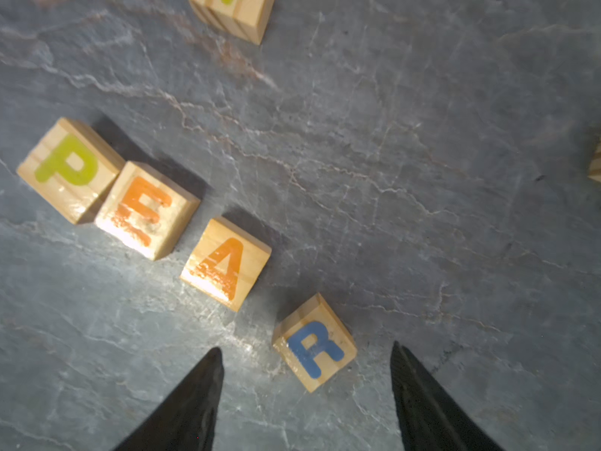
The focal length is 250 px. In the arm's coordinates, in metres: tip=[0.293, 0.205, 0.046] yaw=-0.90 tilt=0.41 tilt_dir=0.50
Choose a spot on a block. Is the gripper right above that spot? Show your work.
Block: at (72, 166)
Going straight down, the gripper lands at: (302, 336)
Gap right in the picture ≈ -0.097 m
Gap up in the picture ≈ 0.069 m
Picture right, in the arm's axes = (cos(yaw), sin(yaw)) = (cos(-0.90), sin(-0.90)) = (0.622, -0.783)
Picture up, in the arm's axes = (-sin(yaw), cos(yaw)) = (0.783, 0.622)
Move = gap right × picture right + gap up × picture up = -0.097 × (0.622, -0.783) + 0.069 × (0.783, 0.622) = (-0.006, 0.119) m
Target = tip + move = (0.293, 0.205) + (-0.006, 0.119) = (0.287, 0.324) m
Length of the move = √((-0.006)² + 0.119²) = 0.119 m
Lined up (within 0.02 m)? 0.119 ≥ 0.02, so no
